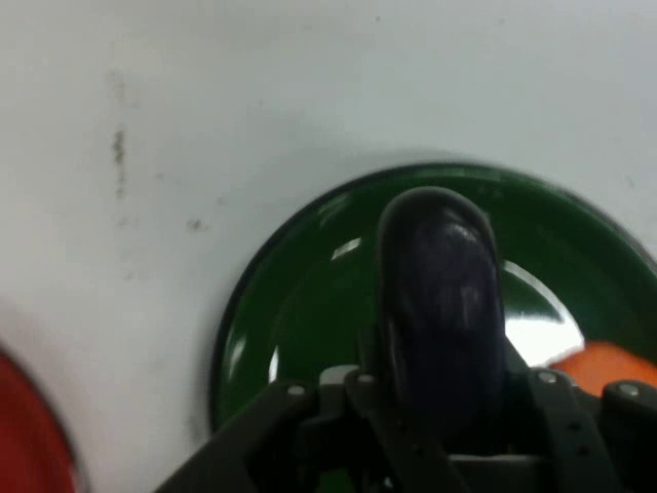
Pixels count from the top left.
Distance of the surface at (143, 31) from the lens? -> 0.355 m.
How far is the green plate at pixel (298, 307) away from the eggplant at pixel (441, 299)? -> 0.174 m.
Depth to the green plate at pixel (298, 307), please. -> 0.311 m.
From where this photo was taken, how far away is the eggplant at pixel (441, 299)? -> 0.144 m.
How much distance lies between the surface at (580, 211) and the surface at (591, 217), point to point? -> 0.006 m.
Check: the surface at (591, 217) nearer than 0.2 m to camera? Yes or no? -> No.
Tell me the distance between the camera and the surface at (40, 100). -> 0.340 m.
What distance separates the surface at (327, 103) from the camera? -> 0.347 m.
